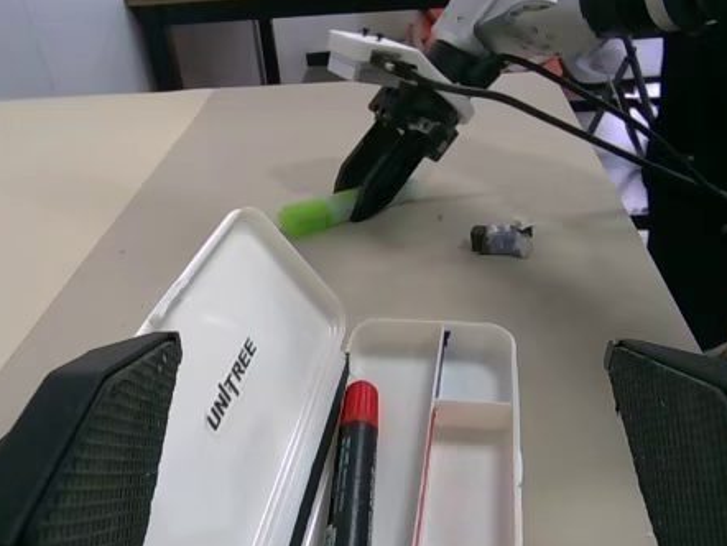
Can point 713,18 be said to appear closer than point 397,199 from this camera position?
Yes

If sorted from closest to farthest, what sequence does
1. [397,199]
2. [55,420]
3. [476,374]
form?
[55,420], [476,374], [397,199]

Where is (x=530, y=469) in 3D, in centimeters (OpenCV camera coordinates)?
(7.0, 8.3, 26.8)

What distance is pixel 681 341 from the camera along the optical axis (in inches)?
12.89

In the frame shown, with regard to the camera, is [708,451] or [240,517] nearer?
[708,451]

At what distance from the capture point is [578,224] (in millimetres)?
442

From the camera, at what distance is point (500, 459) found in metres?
0.272

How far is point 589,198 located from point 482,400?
23.0 cm

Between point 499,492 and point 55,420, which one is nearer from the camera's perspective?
point 55,420

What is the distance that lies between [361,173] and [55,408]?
0.408m

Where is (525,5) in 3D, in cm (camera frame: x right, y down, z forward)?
(9.9, -16.4, 40.8)

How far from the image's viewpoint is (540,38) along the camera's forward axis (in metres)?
0.421

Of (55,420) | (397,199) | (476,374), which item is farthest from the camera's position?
(397,199)

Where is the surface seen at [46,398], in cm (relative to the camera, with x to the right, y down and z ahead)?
(-3.5, 1.4, 7.1)

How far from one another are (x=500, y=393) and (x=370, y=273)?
0.136m

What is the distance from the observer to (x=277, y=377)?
0.899 ft

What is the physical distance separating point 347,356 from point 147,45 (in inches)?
43.68

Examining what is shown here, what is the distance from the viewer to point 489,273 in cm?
40.2

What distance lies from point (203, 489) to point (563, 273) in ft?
0.848

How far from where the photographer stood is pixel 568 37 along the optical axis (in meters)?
0.409

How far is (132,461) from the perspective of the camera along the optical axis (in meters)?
0.080

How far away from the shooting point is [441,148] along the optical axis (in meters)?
0.457

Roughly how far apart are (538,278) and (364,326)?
4.62 inches
